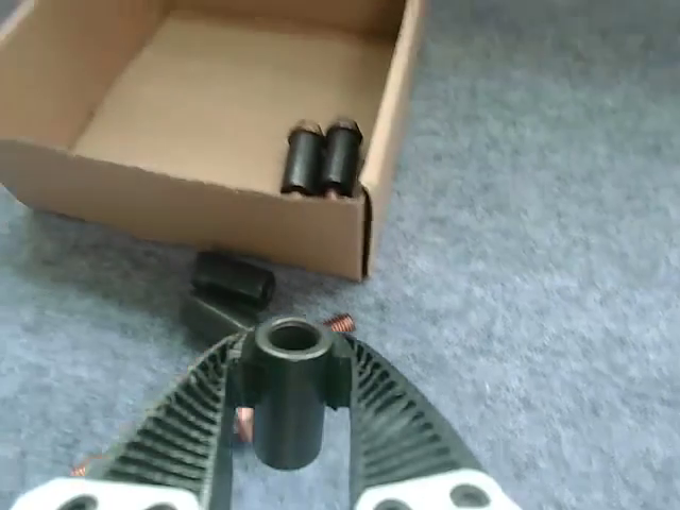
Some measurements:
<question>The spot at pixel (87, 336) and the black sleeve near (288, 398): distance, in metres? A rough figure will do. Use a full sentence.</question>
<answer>As the crow flies, the spot at pixel (87, 336) to the black sleeve near (288, 398) is 0.15 m.</answer>
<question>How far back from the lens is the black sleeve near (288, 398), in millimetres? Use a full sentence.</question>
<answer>The camera sees the black sleeve near (288, 398) at a depth of 107 mm.</answer>
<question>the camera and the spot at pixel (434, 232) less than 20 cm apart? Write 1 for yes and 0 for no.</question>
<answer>0</answer>
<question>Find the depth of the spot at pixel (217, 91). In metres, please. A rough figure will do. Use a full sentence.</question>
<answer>The range from the camera to the spot at pixel (217, 91) is 0.31 m.</answer>
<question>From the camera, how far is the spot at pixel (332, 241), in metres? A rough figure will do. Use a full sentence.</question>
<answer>The z-distance from the camera to the spot at pixel (332, 241) is 0.20 m.</answer>
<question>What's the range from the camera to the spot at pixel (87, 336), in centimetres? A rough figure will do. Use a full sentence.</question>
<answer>The spot at pixel (87, 336) sits 22 cm from the camera.</answer>
